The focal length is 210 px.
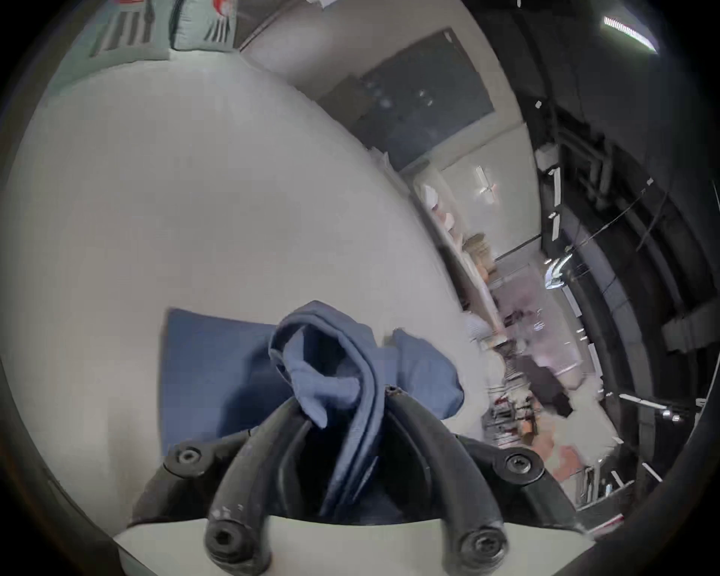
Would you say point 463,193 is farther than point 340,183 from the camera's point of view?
Yes

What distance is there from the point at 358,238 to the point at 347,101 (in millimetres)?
1720

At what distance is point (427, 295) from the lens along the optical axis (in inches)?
24.12

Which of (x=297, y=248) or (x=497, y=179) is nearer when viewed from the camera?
(x=297, y=248)

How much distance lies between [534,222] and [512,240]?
76.8 centimetres

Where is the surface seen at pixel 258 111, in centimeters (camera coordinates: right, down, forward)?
(-24.3, -42.1, 35.8)

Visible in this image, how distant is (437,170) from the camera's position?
9.057ft

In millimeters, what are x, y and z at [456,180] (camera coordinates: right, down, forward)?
(1619, -1806, 3077)

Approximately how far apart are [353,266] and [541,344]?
726.5 centimetres

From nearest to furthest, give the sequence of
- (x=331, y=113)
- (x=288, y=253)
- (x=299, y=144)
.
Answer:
(x=288, y=253) → (x=299, y=144) → (x=331, y=113)

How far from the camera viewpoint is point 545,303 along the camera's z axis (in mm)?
4819

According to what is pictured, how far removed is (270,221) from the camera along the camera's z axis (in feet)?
0.81

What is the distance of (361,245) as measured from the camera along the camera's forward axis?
415mm

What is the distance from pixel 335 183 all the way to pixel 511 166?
4066 mm

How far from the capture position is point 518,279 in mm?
5673

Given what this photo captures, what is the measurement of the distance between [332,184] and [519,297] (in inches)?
288.54

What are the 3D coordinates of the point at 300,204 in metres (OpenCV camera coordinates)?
(-0.096, -0.135, 0.319)

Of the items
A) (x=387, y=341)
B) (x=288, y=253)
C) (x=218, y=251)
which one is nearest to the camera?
(x=218, y=251)

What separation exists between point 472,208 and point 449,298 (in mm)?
3625

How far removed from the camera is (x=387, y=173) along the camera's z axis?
108.3 cm

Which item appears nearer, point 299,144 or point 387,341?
point 387,341

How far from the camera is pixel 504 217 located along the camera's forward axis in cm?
381.5

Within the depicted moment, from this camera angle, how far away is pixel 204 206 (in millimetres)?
176
